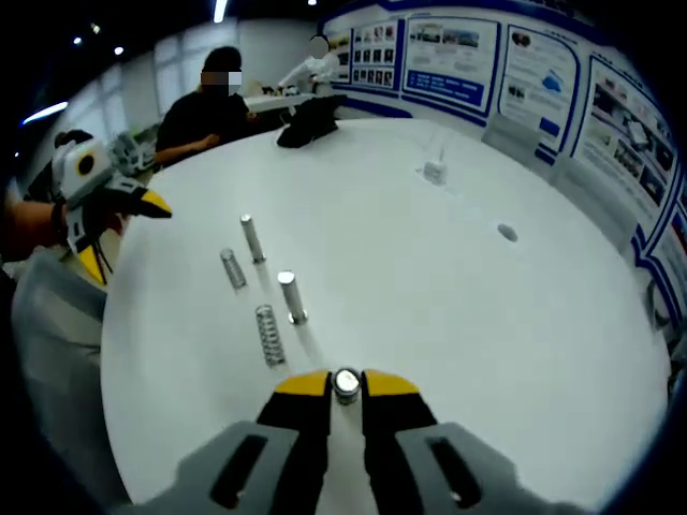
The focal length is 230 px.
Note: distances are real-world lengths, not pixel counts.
distance pixel x=408, y=191 to pixel x=340, y=422	33.3 centimeters
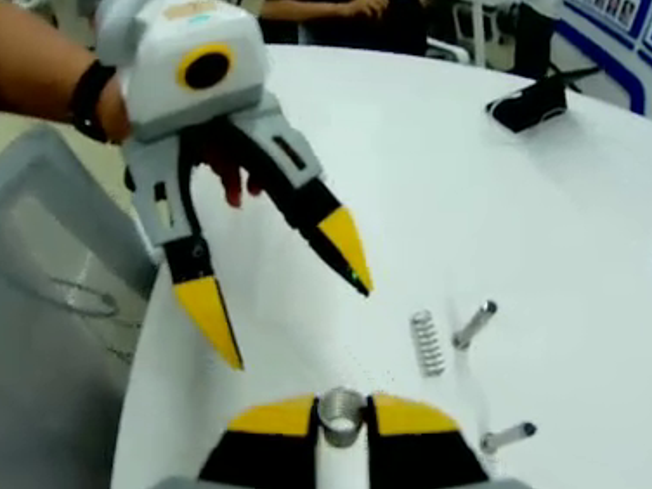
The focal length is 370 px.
distance pixel x=560, y=269 to pixel x=108, y=0	42.7 centimeters
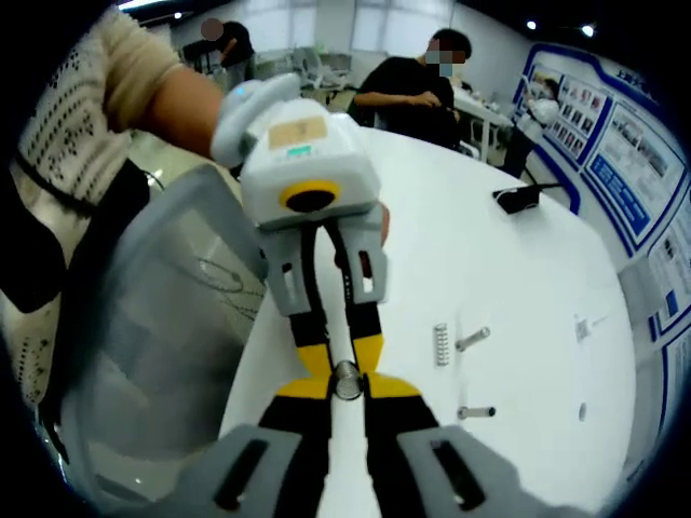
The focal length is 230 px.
distance pixel x=414, y=321 to pixel x=153, y=270	29.9 centimeters
